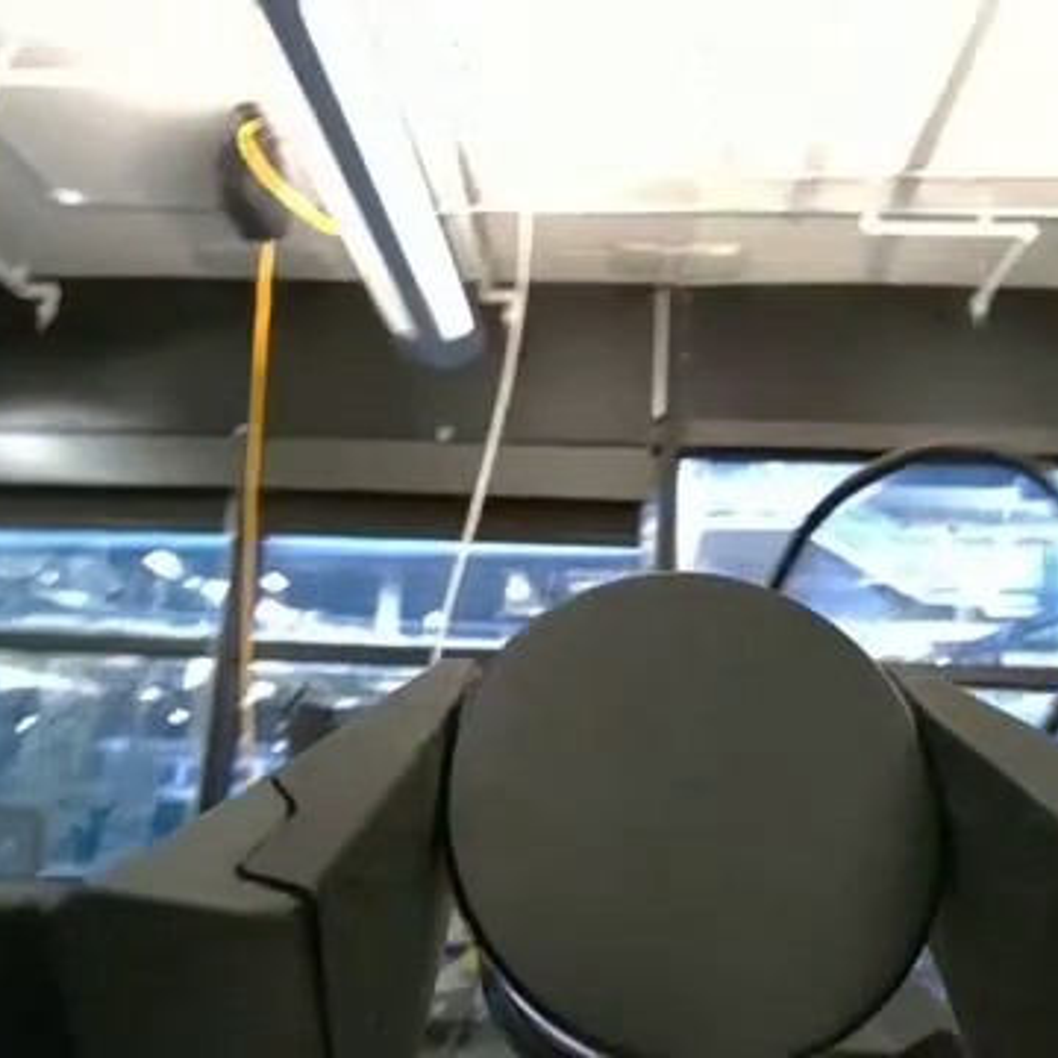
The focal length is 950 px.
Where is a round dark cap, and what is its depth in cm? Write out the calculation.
Location: (697, 768)
Endpoints: (448, 815), (936, 815)
Span in pixels = 936 − 448 = 488 px
True span ≈ 4.5 cm
Distance from the camera = focal length × true span / span in pixels = 950 × 4.5 / 488 = 8.8 cm
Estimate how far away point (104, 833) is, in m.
3.299
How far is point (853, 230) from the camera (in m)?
3.117
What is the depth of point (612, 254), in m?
3.266
